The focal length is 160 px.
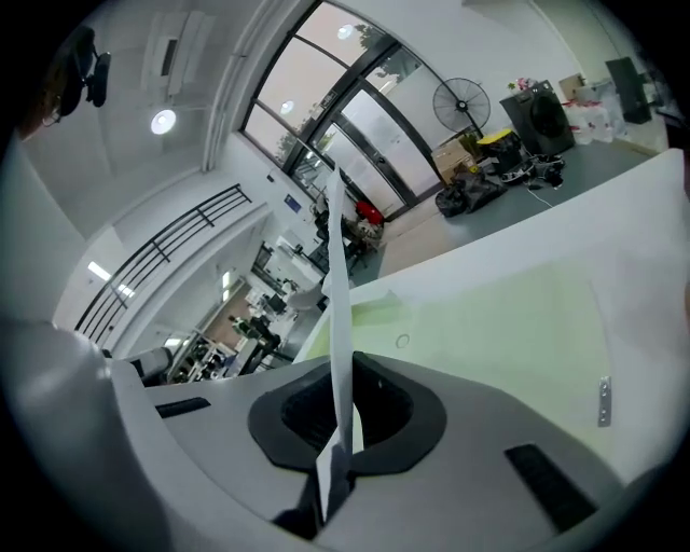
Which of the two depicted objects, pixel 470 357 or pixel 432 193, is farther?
pixel 432 193

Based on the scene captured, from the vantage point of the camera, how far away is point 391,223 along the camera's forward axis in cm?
329.6

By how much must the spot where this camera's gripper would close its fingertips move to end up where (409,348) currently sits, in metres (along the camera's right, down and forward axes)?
(0.102, 0.075, 0.148)

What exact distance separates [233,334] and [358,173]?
699.2cm

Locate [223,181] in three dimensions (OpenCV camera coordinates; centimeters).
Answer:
(-357.8, -253.3, 345.6)

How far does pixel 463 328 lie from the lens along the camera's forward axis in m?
0.206

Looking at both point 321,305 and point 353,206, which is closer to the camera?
point 321,305

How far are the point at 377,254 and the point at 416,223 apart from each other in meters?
0.810

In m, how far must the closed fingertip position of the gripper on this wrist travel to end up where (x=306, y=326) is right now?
3.219

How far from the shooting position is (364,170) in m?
2.886

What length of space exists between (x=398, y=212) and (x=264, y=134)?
11.948 feet

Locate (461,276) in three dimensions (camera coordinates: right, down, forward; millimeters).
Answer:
(202, 6, 270)

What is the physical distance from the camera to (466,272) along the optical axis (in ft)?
0.879

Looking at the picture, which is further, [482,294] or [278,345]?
[278,345]

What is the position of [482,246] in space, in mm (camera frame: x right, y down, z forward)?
(258, -53, 273)

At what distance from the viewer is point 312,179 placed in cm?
335.5

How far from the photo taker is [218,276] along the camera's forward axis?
3896mm

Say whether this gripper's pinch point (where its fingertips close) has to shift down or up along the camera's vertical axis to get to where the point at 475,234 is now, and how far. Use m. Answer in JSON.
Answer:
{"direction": "up", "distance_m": 0.424}

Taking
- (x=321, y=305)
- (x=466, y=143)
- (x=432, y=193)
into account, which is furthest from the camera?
(x=432, y=193)

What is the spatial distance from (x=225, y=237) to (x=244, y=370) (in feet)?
10.001

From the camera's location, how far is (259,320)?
3.117 metres

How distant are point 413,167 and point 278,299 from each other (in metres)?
5.330

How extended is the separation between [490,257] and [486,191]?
5.947 feet

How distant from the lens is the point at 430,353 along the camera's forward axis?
0.219m

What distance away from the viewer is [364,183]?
306.9 centimetres

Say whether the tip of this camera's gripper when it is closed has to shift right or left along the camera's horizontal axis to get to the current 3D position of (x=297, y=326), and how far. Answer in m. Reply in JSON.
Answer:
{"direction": "left", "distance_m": 1.244}

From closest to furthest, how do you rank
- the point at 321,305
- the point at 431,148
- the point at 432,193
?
the point at 321,305, the point at 431,148, the point at 432,193
